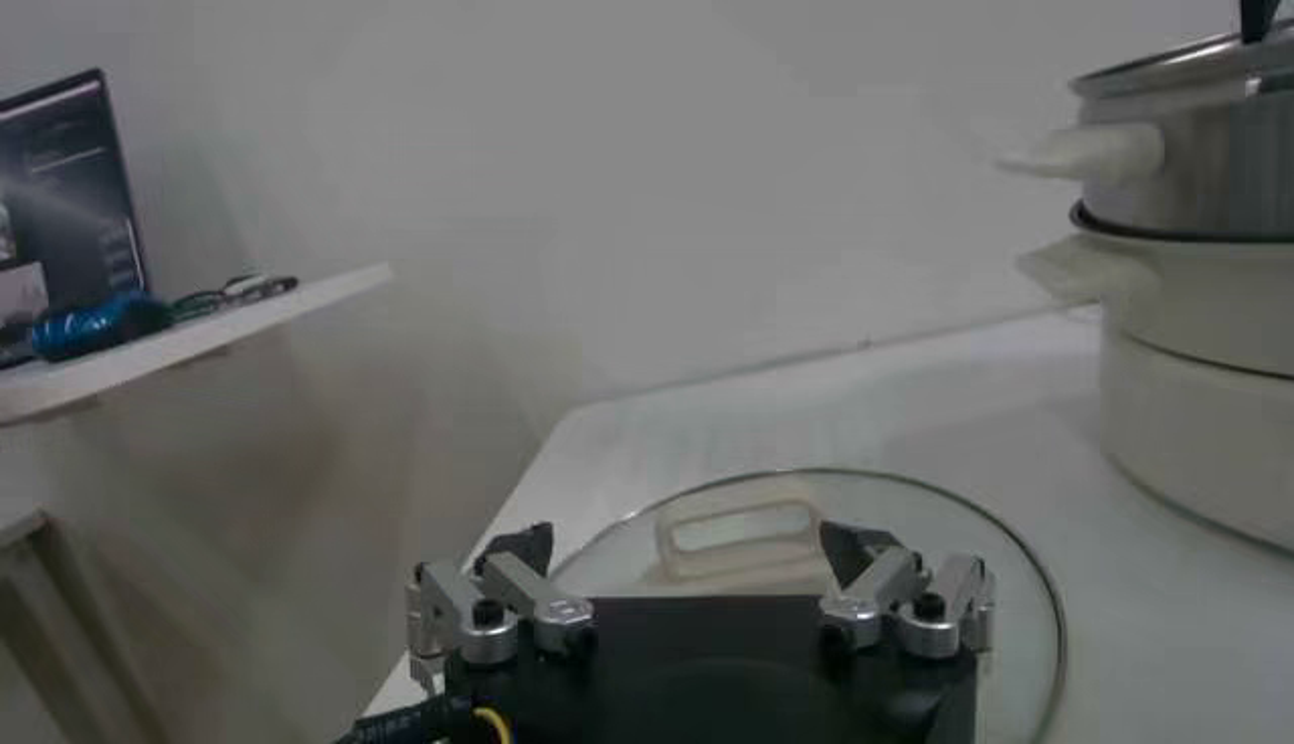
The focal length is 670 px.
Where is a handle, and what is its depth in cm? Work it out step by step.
Pixel: (1106, 154)
Edges: (1013, 153), (1163, 153)
Span in pixels = 1163 - 1013 = 150 px
True span ≈ 6.6 cm
Depth = focal length * true span / span in pixels = 670 * 6.6 / 150 = 29.5 cm
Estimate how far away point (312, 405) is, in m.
0.810
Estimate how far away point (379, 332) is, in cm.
76.4
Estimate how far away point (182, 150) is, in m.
0.722
